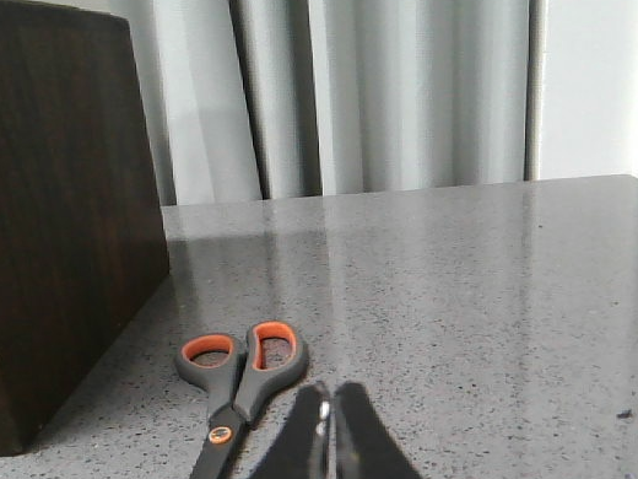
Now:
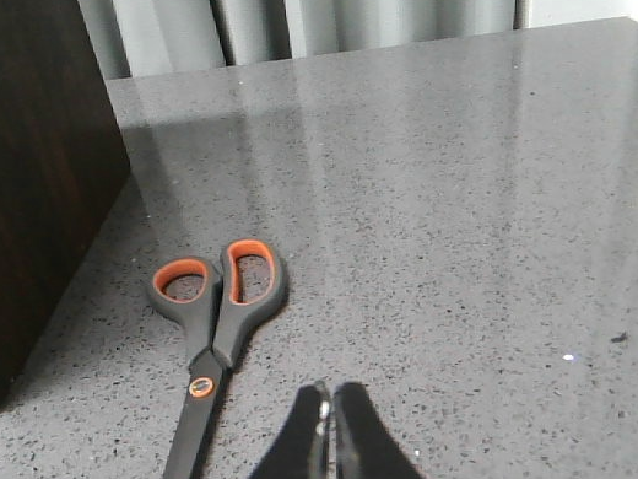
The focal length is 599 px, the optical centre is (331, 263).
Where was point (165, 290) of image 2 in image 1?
[192, 359]
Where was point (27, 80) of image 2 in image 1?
[98, 171]
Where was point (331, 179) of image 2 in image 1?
[353, 283]
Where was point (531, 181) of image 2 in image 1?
[540, 290]
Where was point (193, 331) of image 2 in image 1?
[215, 391]
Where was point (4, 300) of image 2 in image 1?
[47, 349]
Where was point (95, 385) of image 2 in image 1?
[118, 434]
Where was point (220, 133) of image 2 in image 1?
[253, 247]
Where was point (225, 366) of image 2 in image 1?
[243, 421]
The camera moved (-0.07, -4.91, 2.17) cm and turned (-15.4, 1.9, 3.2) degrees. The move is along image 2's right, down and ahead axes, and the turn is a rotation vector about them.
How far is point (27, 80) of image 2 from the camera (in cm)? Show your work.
In image 1: (98, 171)
Lens distortion: small
Without the rotation = (98, 171) rotated by (15.4, -1.9, -3.2) degrees = (45, 8)
Disparity in y = 8 − 80 = -72 px
Pixels from centre = 8 − 263 = -255 px
Depth = (focal length × move down − pixels from centre × move ahead) / disparity = (599 × (-4.91) − (-255) × 2.17) / (-72) = (-2941.09 − (-553.35)) / (-72) = -2387.74 / (-72) = 33.2 cm
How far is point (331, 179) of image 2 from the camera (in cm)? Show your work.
In image 1: (353, 283)
Lens distortion: small
Without the rotation = (353, 283) rotated by (15.4, -1.9, -3.2) degrees = (330, 119)
Disparity in y = 119 − 179 = -60 px
Pixels from centre = 119 − 263 = -144 px
Depth = (focal length × move down − pixels from centre × move ahead) / disparity = (599 × (-4.91) − (-144) × 2.17) / (-60) = (-2941.09 − (-312.48)) / (-60) = -2628.61 / (-60) = 43.8 cm
